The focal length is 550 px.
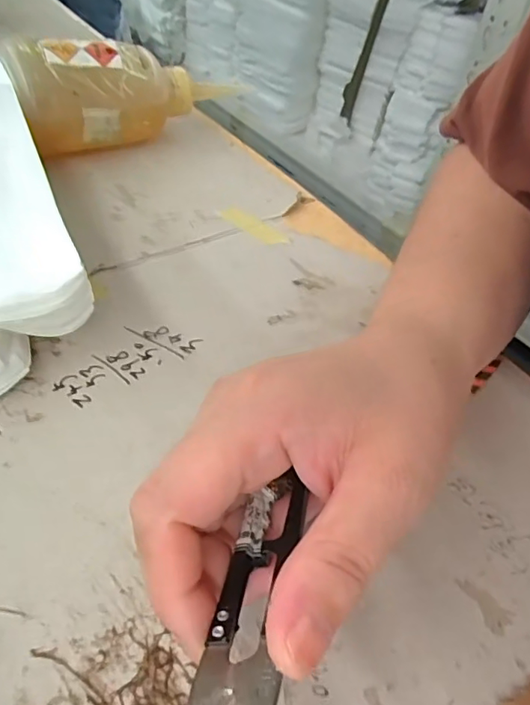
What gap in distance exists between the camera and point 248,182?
14.90 inches

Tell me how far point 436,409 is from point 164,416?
0.116m

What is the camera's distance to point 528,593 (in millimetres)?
192

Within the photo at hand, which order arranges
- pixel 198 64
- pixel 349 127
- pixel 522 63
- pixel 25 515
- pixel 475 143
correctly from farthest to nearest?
pixel 198 64 → pixel 349 127 → pixel 475 143 → pixel 522 63 → pixel 25 515

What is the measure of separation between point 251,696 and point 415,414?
3.46 inches

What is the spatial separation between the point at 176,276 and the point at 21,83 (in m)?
0.149

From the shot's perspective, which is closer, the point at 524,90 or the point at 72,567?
the point at 72,567

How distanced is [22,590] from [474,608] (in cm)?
15.6

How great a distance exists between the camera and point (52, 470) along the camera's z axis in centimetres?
21.0

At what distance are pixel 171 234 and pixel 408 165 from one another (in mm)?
1199

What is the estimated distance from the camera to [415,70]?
1.283 metres

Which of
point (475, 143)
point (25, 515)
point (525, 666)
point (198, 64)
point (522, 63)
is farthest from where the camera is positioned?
point (198, 64)

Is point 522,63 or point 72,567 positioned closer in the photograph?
point 72,567

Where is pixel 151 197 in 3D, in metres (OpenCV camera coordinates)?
(-0.072, -0.097, 0.354)

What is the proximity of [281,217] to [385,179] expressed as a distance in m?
1.178

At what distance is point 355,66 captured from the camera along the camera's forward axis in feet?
5.160

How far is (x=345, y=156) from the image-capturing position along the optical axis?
5.423 ft

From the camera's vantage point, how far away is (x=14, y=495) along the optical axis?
20.2 centimetres

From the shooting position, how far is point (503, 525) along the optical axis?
211 millimetres

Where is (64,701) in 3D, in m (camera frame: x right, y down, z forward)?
(-0.060, 0.104, 0.155)

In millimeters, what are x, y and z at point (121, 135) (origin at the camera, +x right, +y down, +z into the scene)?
(-96, -144, 377)

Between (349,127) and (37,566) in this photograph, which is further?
(349,127)

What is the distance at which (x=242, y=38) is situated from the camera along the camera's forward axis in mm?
1695
